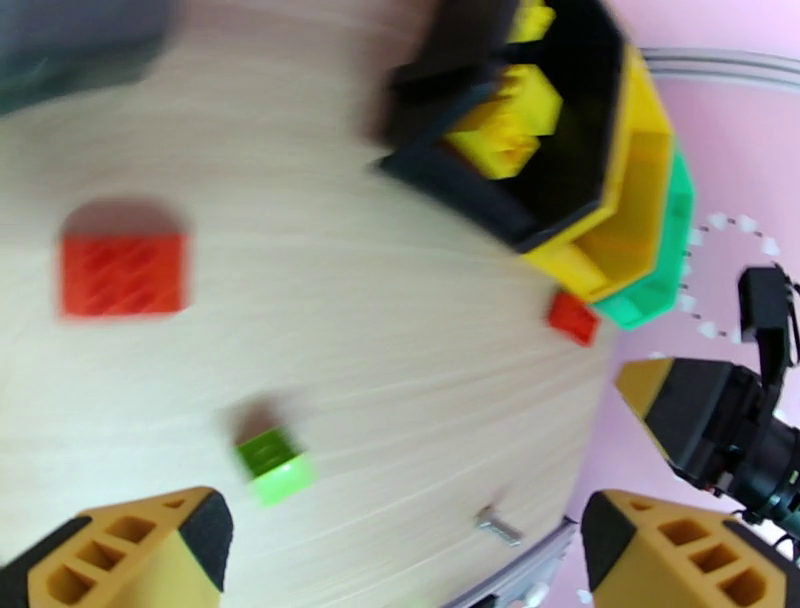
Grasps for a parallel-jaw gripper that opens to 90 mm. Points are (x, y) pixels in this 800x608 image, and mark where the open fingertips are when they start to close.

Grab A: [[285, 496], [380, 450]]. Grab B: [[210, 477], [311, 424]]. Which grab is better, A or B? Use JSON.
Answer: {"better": "B", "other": "misses"}

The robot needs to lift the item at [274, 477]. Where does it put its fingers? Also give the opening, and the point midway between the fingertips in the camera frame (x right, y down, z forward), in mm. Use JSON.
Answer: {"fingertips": [[227, 478], [302, 436]], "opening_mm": 48, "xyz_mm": [-71, 75, 201]}

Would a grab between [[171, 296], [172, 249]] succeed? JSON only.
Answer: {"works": false, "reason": "too_narrow"}

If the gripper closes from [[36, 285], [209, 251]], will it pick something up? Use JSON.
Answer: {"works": true}

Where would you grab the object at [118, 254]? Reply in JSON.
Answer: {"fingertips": [[123, 336], [125, 206]]}

